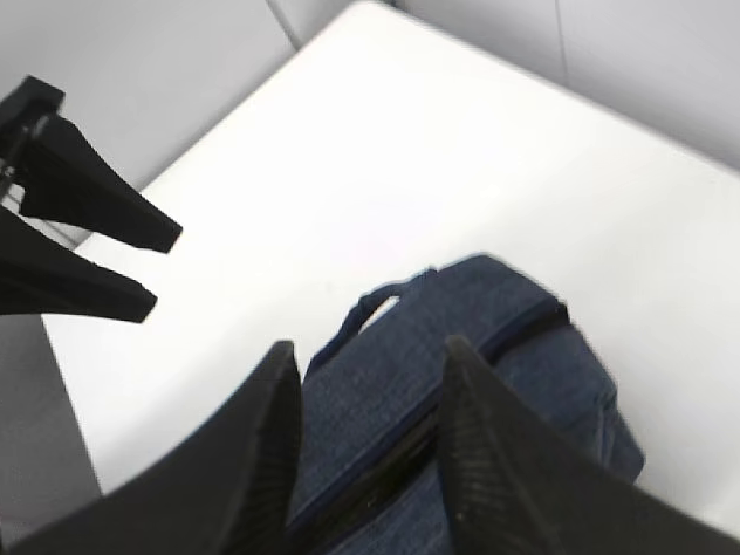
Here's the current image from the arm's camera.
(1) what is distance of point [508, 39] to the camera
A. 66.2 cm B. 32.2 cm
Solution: A.
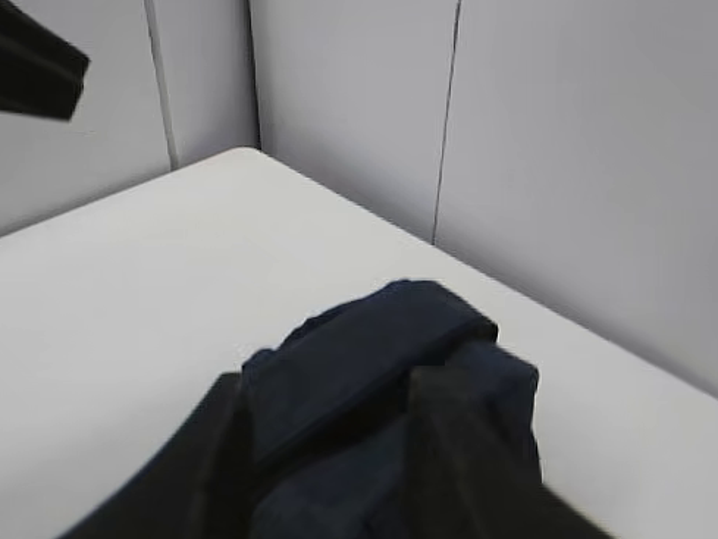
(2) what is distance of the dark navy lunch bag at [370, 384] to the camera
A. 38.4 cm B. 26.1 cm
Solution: A.
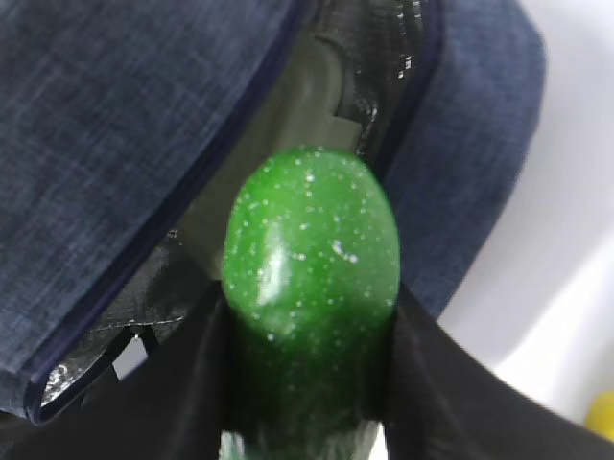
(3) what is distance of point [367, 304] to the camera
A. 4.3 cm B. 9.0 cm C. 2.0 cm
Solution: B.
